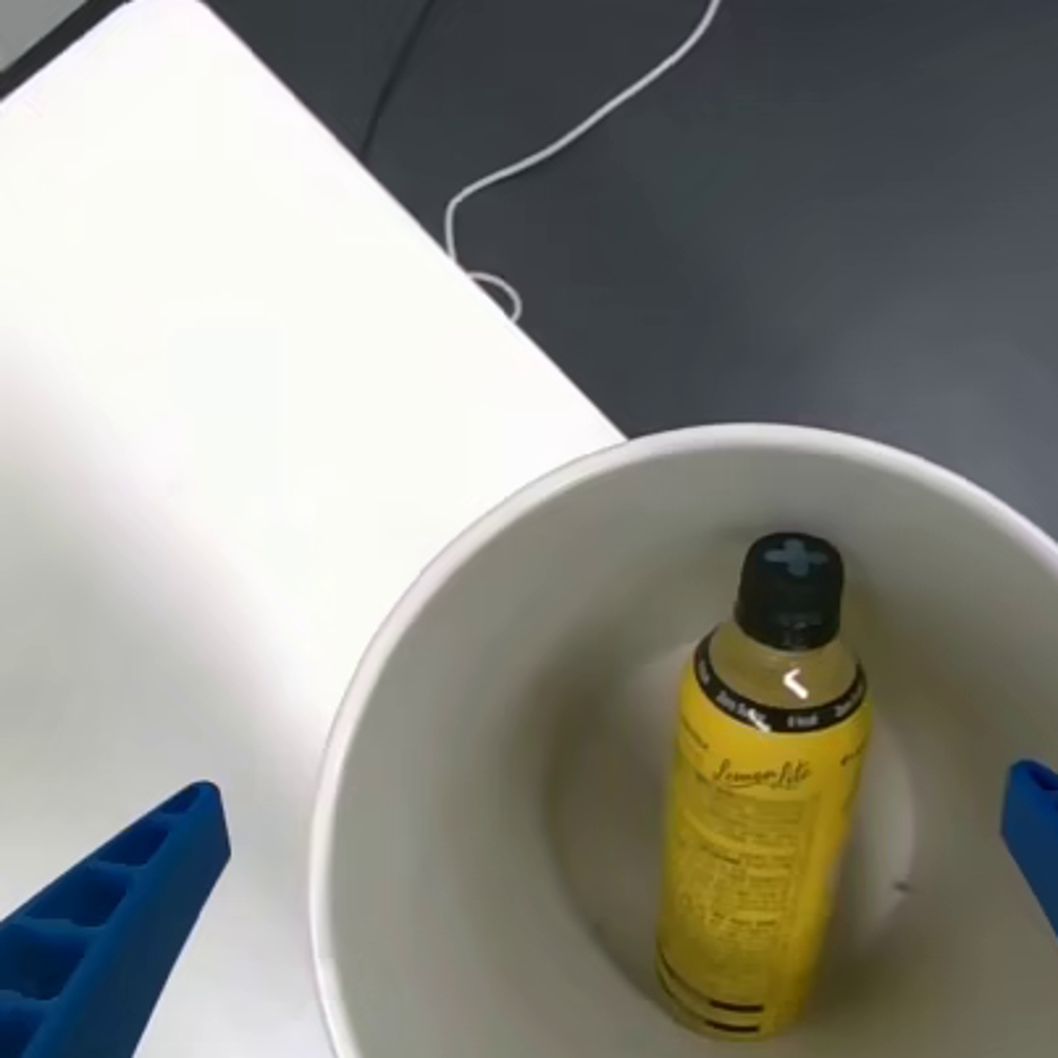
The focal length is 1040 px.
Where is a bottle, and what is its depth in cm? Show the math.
Pixel: (767, 823)
Opposite edges: (670, 774), (855, 797)
Size in pixels = sqrt((855 - 670)^2 + (797 - 774)^2) = 186 px
Actual size ≈ 6.0 cm
Depth = focal length * actual size / size in pixels = 1040 * 6.0 / 186 = 33.5 cm
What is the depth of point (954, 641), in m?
0.313
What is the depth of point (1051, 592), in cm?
24.9
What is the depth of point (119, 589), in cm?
50.8
